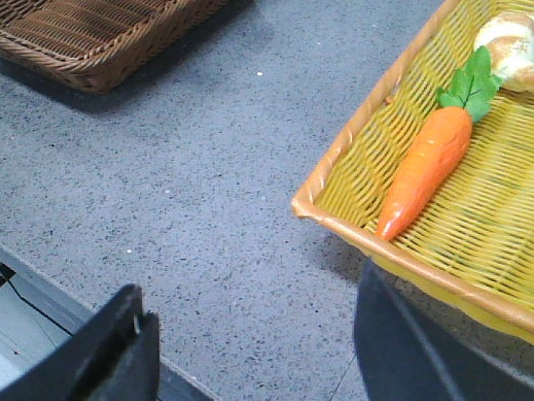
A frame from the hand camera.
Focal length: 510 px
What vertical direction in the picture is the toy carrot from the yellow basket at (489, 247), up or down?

up

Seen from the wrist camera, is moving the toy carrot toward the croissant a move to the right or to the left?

right

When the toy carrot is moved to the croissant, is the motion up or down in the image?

up

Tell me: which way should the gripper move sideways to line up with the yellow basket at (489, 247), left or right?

right

